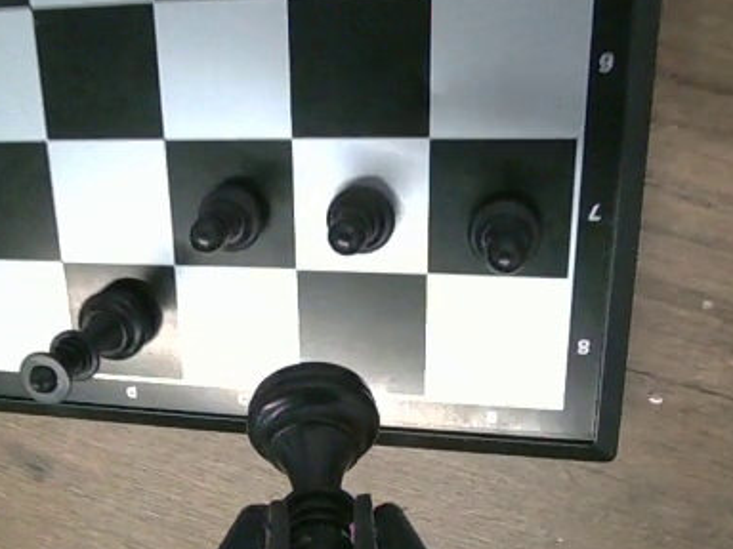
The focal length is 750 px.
What's the camera's distance to the spot at pixel <163, 29>, in meters?
Answer: 0.168 metres
Checking: how far is the spot at pixel <439, 128> from my camera right now, in meters?
Answer: 0.167 metres
What's the depth of the spot at pixel <468, 111> in this frame, in meters?
Answer: 0.165 metres
How far off is the spot at pixel <115, 2> from whoever took this picture, in meters?
Answer: 0.168 metres
How long would a straight line from the spot at pixel <115, 2> to the spot at pixel <533, 220> be, in meters?
Answer: 0.107 metres
